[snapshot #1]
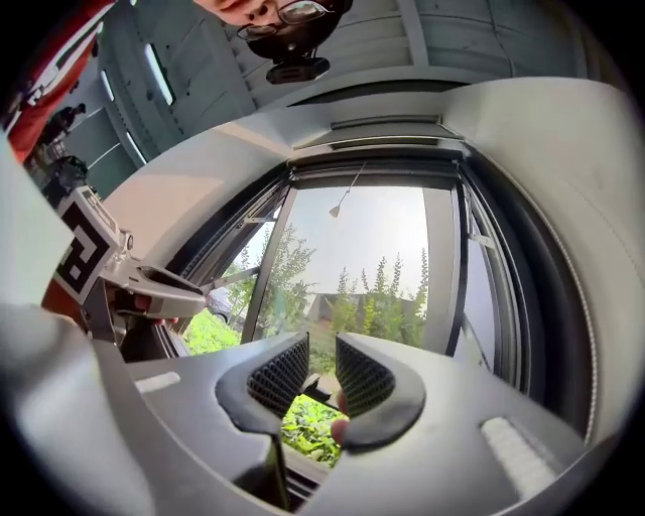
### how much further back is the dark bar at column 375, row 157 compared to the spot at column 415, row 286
6.2 centimetres.

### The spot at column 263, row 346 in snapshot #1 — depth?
The spot at column 263, row 346 in snapshot #1 sits about 7.9 centimetres away.

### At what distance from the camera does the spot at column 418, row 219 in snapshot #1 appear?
Estimated at 44.3 centimetres.

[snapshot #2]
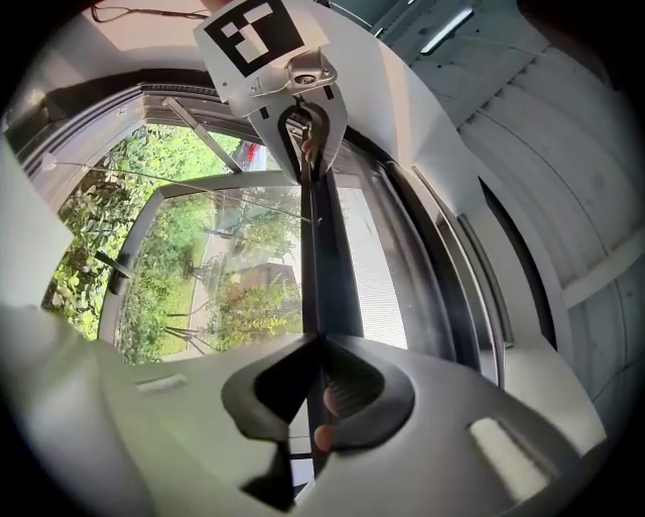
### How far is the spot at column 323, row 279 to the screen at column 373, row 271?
Close to 25.9 centimetres.

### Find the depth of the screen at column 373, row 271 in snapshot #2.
I'd estimate 35.2 centimetres.

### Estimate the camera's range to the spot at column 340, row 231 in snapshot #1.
Maybe 53.9 centimetres.

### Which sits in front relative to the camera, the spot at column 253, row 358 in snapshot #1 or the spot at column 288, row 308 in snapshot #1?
The spot at column 253, row 358 in snapshot #1 is nearer.

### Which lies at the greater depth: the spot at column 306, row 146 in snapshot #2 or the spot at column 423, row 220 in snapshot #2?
My answer is the spot at column 423, row 220 in snapshot #2.

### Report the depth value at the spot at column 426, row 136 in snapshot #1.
Approximately 40.5 centimetres.

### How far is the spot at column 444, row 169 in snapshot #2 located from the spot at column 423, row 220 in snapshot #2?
I'd say 37.7 centimetres.

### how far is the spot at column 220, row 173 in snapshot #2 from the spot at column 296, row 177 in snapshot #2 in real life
Looks like 42.3 centimetres.

